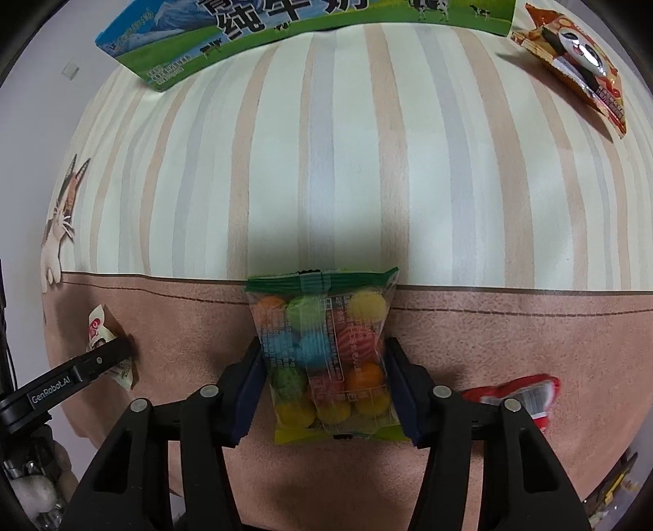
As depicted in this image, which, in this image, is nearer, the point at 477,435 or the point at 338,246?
the point at 477,435

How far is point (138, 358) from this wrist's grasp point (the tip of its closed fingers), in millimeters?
144

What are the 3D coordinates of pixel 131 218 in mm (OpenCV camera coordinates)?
(-134, -40, 131)

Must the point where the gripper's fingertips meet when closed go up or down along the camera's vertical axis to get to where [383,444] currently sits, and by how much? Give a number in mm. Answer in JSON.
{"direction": "down", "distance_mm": 58}

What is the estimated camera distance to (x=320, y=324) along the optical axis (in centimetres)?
9.2

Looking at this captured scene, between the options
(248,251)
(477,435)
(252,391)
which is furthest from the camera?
(248,251)

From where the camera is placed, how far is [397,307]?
0.356ft

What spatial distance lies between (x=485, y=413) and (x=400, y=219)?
8.2 centimetres

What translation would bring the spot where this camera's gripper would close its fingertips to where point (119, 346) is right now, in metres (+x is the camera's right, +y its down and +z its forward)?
(-0.150, 0.014, 0.002)

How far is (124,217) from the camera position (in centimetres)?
13.3

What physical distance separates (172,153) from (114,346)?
0.138 m

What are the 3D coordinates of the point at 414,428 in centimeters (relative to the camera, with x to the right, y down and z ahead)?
(2.7, 4.6, 6.3)

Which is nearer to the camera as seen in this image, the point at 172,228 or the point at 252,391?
the point at 252,391

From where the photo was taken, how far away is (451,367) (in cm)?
10.6

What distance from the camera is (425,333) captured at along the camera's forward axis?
107mm

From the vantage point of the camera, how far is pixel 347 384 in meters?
0.089

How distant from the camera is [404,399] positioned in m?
0.075

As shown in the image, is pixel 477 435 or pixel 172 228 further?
pixel 172 228

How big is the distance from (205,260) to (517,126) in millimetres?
174

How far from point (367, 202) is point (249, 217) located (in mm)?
54

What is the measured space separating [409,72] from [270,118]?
0.075m

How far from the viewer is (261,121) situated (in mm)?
108

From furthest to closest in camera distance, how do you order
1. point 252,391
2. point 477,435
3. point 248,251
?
point 248,251, point 252,391, point 477,435

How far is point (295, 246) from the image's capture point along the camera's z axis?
0.110 meters

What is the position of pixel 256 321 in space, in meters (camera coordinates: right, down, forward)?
(-0.027, 0.018, 0.096)

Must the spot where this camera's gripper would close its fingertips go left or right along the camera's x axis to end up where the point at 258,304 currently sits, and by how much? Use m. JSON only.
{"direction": "left", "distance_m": 0.028}
